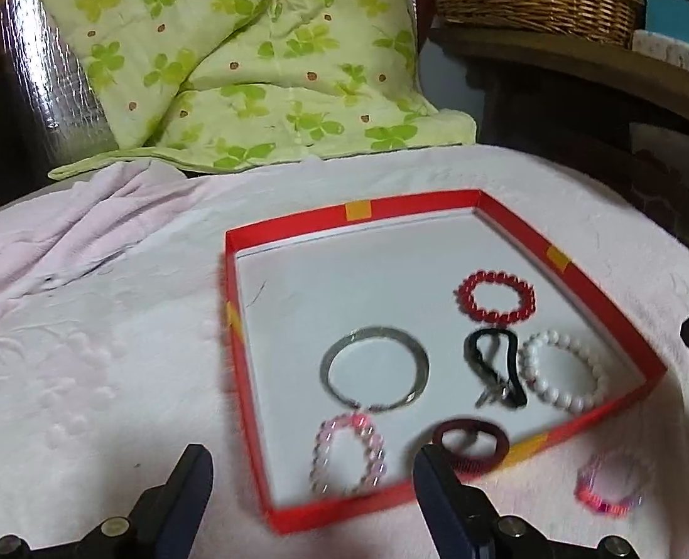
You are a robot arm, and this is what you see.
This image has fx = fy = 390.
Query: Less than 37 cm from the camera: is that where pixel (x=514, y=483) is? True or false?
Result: True.
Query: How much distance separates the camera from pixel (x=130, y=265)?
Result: 39.0 cm.
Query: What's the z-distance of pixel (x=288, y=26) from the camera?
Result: 73.1 cm.
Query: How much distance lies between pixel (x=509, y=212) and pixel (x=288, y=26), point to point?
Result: 69.1 cm.
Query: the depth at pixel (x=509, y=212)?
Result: 35.2 cm.
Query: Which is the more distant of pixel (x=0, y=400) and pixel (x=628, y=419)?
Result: Pixel (x=0, y=400).
